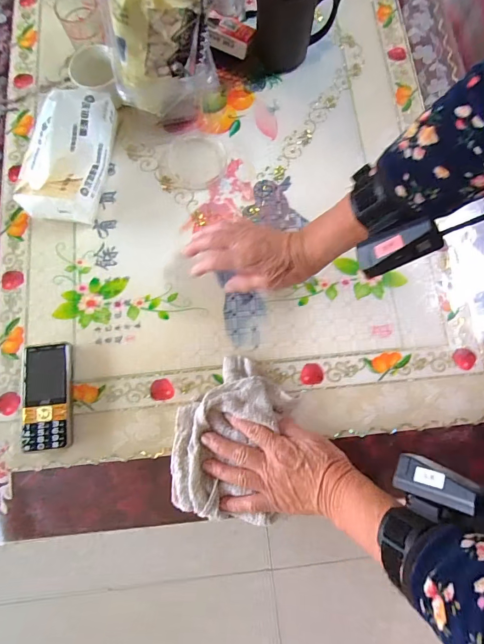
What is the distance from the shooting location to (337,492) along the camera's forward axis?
0.351 metres

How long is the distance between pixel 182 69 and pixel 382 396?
50.3cm

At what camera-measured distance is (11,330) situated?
1.518 ft

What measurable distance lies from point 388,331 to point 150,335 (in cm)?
31.0

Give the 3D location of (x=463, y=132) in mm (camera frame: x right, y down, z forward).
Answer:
(158, -135, 255)

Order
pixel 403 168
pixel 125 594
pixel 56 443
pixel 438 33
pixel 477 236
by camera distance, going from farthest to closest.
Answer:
pixel 125 594
pixel 438 33
pixel 477 236
pixel 56 443
pixel 403 168

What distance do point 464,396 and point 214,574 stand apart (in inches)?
26.49

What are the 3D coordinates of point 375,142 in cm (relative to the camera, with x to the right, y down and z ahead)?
(20.2, -27.0, 53.7)

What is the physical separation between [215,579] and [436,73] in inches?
41.69

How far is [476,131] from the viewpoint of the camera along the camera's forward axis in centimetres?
25.0

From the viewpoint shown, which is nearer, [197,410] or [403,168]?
[403,168]

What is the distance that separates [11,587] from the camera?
78.3 cm

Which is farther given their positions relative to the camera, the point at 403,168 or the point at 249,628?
the point at 249,628

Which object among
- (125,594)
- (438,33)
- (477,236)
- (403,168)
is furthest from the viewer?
(125,594)

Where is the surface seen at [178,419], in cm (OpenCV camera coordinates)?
(-7.6, 11.8, 42.5)

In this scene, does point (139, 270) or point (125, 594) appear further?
point (125, 594)

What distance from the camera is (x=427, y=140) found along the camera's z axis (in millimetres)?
275

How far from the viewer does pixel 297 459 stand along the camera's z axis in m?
0.379

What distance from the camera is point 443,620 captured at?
0.737ft

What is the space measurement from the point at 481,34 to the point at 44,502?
5.148ft

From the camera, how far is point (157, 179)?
1.693 feet

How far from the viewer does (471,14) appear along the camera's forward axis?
1.046 m

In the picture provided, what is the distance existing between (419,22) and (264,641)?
49.18 inches
